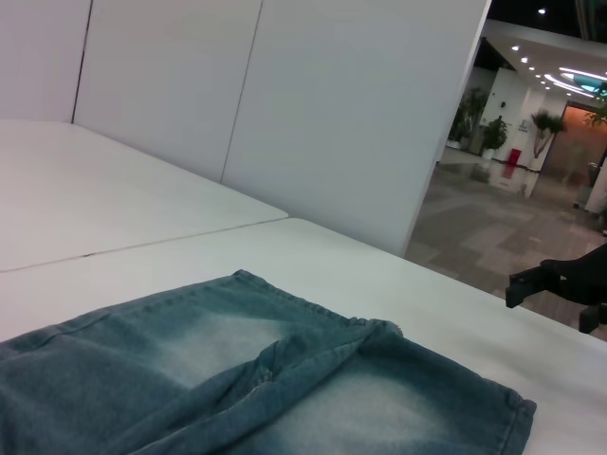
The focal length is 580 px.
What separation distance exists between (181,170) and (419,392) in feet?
2.522

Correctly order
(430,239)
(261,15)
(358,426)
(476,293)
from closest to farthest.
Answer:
(358,426) < (476,293) < (261,15) < (430,239)

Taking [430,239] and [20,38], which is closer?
[20,38]

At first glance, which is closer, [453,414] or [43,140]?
[453,414]

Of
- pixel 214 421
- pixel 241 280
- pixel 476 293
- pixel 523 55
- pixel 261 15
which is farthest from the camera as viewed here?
pixel 523 55

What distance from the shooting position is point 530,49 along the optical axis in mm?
6168

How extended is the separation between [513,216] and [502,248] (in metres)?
1.616

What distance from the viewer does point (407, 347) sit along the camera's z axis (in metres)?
0.554

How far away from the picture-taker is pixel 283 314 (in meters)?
0.589

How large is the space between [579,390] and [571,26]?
6229mm

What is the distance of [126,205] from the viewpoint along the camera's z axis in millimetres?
833

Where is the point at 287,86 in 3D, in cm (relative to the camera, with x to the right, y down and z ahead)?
(-1.7, -26.2, 105.2)

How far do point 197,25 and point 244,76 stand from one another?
14.2 centimetres

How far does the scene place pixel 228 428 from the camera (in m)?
0.366

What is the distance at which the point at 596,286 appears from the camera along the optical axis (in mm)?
658

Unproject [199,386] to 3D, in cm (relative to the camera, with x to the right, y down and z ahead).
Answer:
(-6.7, 10.7, 39.9)

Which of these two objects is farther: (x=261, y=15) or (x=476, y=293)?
(x=261, y=15)

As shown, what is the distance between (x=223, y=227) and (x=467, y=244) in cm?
363.3

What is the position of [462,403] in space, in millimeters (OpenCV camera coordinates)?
(144, 152, 510)

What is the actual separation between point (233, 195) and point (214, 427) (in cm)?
71.5

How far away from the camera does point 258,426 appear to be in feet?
1.274

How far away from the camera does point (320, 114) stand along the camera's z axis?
1.031 metres

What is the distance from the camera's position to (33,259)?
57.9cm
